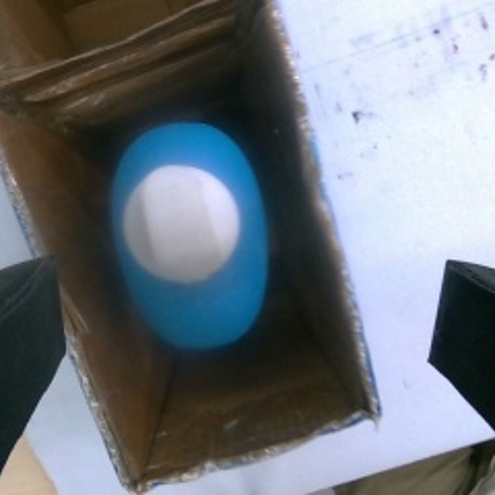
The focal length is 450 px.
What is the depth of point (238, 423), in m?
0.188
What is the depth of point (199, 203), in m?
0.120
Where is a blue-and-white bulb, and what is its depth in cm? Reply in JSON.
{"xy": [188, 215], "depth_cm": 12.0}
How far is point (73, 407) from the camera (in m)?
0.341
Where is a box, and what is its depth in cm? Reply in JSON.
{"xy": [87, 69], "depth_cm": 17.1}
